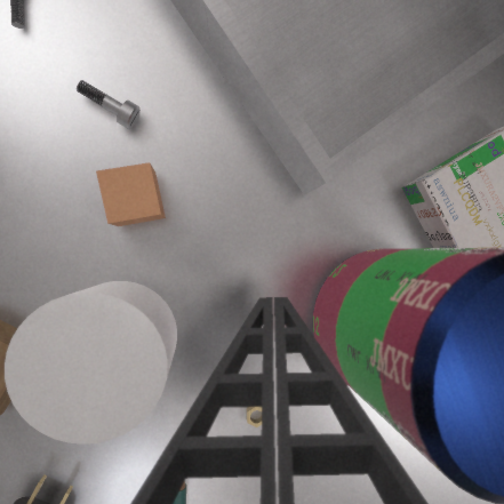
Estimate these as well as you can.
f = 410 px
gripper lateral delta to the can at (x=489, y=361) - Right by 2.2 inches
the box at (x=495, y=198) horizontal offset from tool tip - Right by 4.4 inches
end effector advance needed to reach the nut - 0.3 inches
